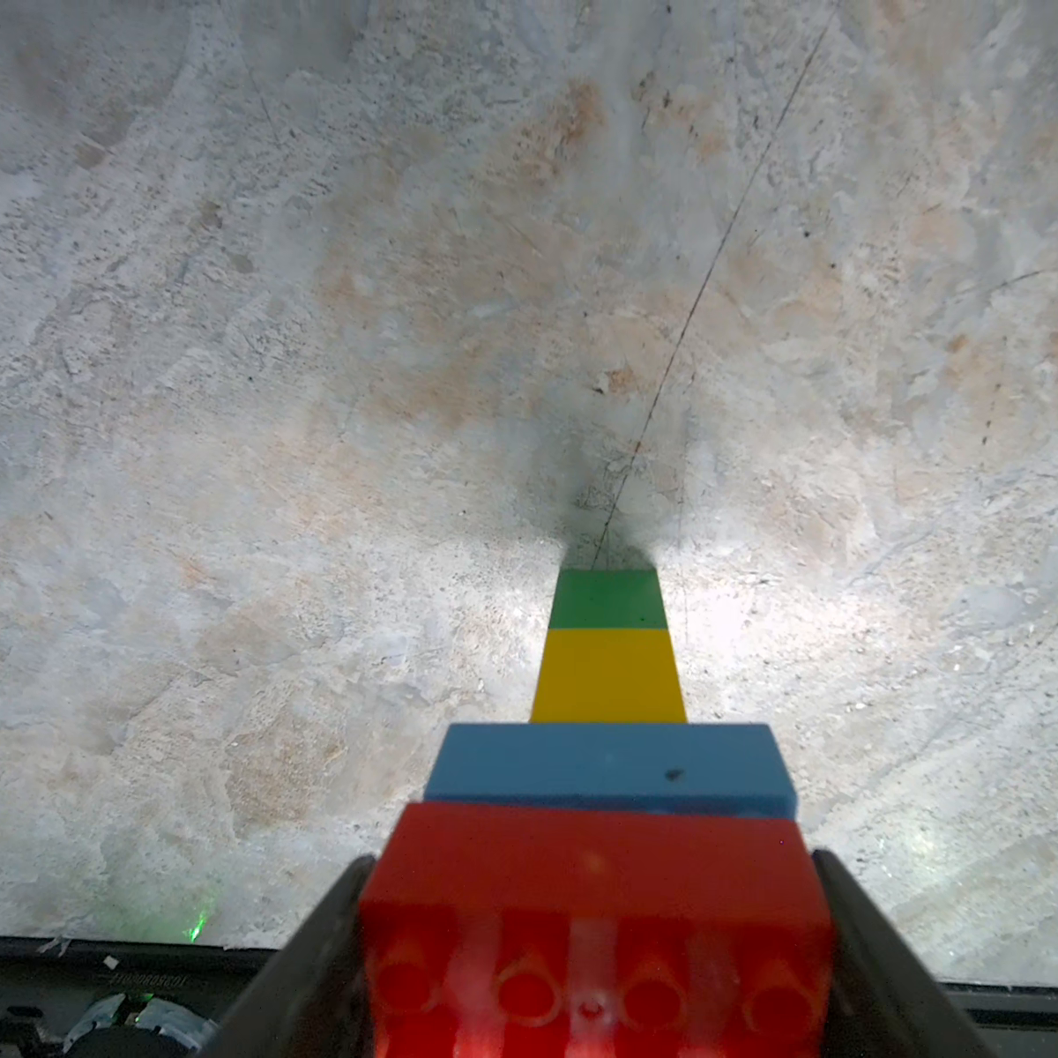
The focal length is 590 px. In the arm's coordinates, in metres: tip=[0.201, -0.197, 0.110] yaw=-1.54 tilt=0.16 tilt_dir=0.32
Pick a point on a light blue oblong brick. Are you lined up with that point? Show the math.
Light blue oblong brick: pixel (683, 769)
Going straight down, the gripper lands at: (594, 877)
Offset right in the image ≈ 0.015 m
Offset up in the image ≈ 0.010 m
Image right, in the arm's axes = (cos(yaw), sin(yaw)) = (cos(-1.54), sin(-1.54)) = (0.031, -1.000)
Image up, in the arm's axes = (-sin(yaw), cos(yaw)) = (1.000, 0.031)
Move = offset right · image right + offset up · image up = 0.015 · (0.031, -1.000) + 0.010 · (1.000, 0.031) = (0.010, -0.015) m
Target = tip + move = (0.201, -0.197) + (0.010, -0.015) = (0.211, -0.212) m
Length of the move = √(0.010² + (-0.015)²) = 0.018 m
Lined up (within 0.02 m)? 0.018 < 0.02, so yes
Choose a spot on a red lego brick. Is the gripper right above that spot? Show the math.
Red lego brick: pixel (560, 931)
Going straight down, the gripper lands at: (594, 877)
Offset right in the image ≈ -0.004 m
Offset up in the image ≈ 0.008 m, after correcting for the viewing angle (in raw pixels, the point is below the landing spot)
Image right, in the arm's axes = (cos(yaw), sin(yaw)) = (cos(-1.54), sin(-1.54)) = (0.031, -1.000)
Image up, in the arm's axes = (-sin(yaw), cos(yaw)) = (1.000, 0.031)
Move = offset right · image right + offset up · image up = -0.004 · (0.031, -1.000) + 0.008 · (1.000, 0.031) = (0.008, 0.004) m
Target = tip + move = (0.201, -0.197) + (0.008, 0.004) = (0.209, -0.193) m
Length of the move = √(0.008² + 0.004²) = 0.009 m
Lined up (within 0.02 m)? 0.009 < 0.02, so yes
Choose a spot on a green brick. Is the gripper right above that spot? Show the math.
Green brick: pixel (600, 597)
Going straight down, the gripper lands at: (594, 877)
Offset right in the image ≈ -0.002 m
Offset up in the image ≈ 0.010 m
Image right, in the arm's axes = (cos(yaw), sin(yaw)) = (cos(-1.54), sin(-1.54)) = (0.031, -1.000)
Image up, in the arm's axes = (-sin(yaw), cos(yaw)) = (1.000, 0.031)
Move = offset right · image right + offset up · image up = -0.002 · (0.031, -1.000) + 0.010 · (1.000, 0.031) = (0.010, 0.002) m
Target = tip + move = (0.201, -0.197) + (0.010, 0.002) = (0.211, -0.195) m
Length of the move = √(0.010² + 0.002²) = 0.010 m
Lined up (within 0.02 m)? 0.010 < 0.02, so yes
